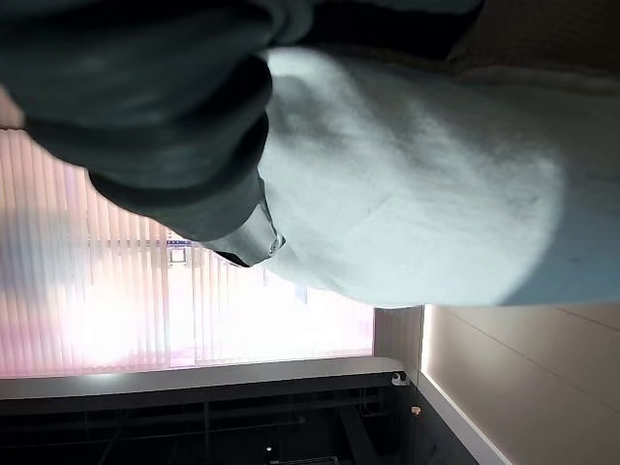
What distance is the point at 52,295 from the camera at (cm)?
~161 centimeters.
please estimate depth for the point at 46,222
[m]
~1.53 meters.
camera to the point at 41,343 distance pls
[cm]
~165 centimeters.
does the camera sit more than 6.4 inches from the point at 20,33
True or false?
False.
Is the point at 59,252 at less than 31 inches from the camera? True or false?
False.
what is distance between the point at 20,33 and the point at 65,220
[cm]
~179 centimeters.
